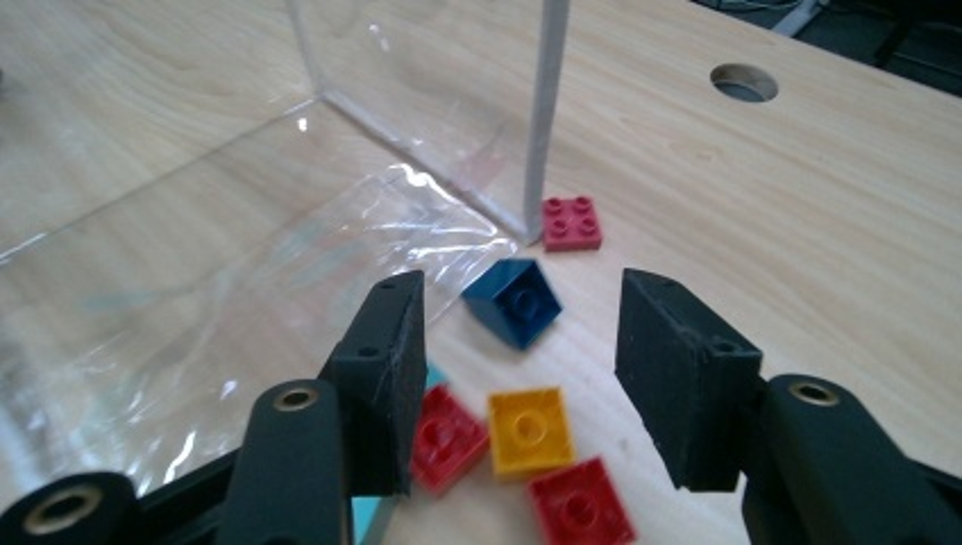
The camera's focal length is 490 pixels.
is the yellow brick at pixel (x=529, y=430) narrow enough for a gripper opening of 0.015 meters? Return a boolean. false
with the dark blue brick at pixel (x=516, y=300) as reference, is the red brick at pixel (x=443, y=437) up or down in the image down
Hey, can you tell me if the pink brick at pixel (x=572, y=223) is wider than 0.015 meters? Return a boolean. true
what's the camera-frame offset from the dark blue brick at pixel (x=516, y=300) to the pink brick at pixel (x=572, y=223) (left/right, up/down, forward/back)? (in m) right 0.035 meters; up 0.041 meters; forward 0.047 meters
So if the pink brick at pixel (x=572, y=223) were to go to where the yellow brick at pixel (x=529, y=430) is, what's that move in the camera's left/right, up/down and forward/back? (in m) left 0.032 meters; down 0.092 meters; back 0.077 meters
